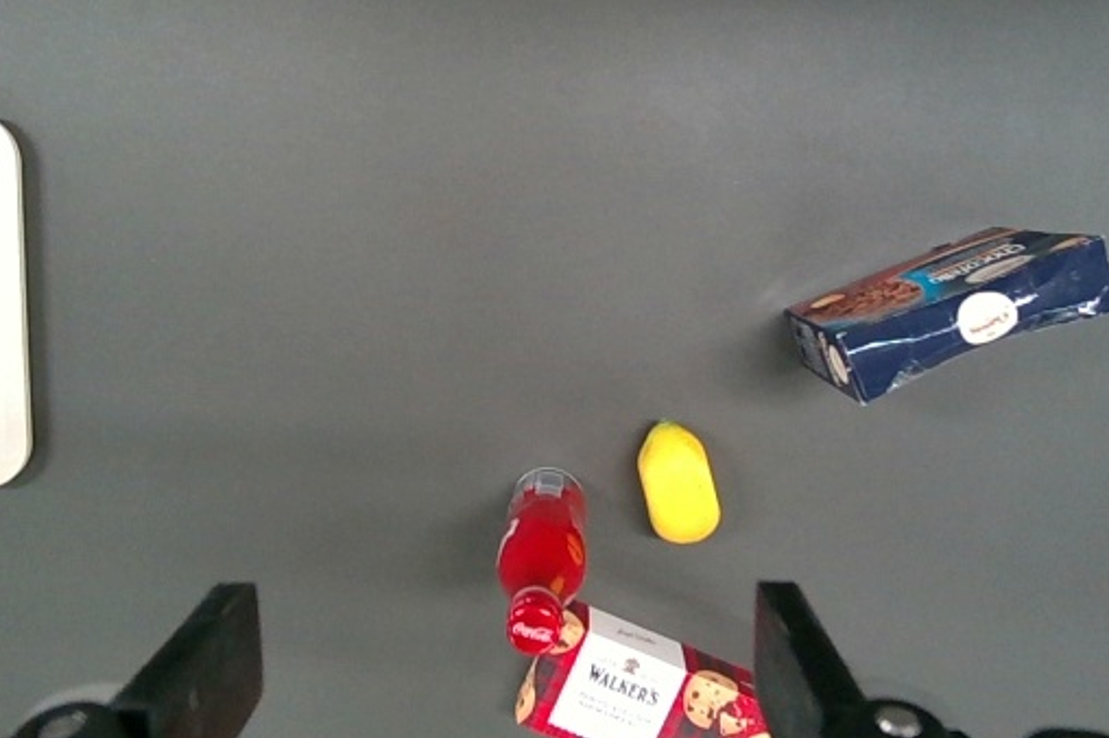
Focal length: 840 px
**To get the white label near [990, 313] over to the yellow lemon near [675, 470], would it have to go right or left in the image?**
left

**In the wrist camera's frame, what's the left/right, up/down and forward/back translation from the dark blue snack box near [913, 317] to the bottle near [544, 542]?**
left 0.205 meters, down 0.129 meters, forward 0.016 meters

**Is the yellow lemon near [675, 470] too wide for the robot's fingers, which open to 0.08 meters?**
no

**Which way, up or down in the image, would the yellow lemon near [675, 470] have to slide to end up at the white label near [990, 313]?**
up

